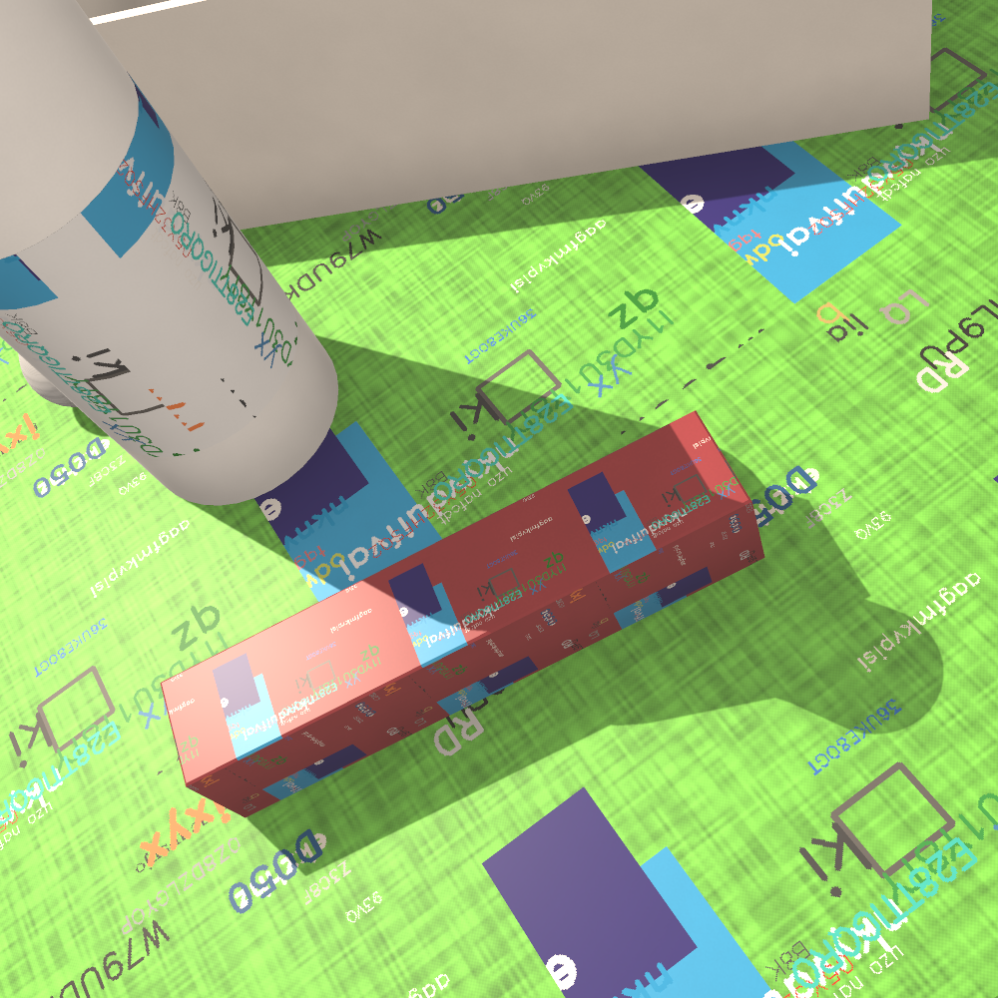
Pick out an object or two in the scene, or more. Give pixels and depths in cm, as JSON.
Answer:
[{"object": "box", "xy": [462, 619], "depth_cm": 38.3}]

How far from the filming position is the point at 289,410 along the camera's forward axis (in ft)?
1.521

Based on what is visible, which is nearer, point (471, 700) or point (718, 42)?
point (471, 700)

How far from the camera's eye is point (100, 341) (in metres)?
0.391

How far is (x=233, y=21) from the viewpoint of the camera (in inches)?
17.84

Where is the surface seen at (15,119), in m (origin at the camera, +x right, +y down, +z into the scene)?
(-0.130, -0.102, 0.325)

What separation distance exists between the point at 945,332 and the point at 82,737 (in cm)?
35.0

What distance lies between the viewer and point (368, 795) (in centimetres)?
41.1

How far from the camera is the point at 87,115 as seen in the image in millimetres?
344

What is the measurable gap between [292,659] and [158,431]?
4.12 inches

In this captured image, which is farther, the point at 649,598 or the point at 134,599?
the point at 134,599

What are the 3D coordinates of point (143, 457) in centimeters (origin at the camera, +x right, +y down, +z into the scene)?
(-13.6, -1.6, 46.1)

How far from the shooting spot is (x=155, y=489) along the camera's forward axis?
501 mm

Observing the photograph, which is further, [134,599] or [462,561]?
[134,599]

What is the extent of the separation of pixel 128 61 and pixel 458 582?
25.3cm

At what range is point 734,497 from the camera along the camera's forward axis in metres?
0.376

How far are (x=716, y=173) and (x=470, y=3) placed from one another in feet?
0.402

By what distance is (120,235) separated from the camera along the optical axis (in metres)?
0.368
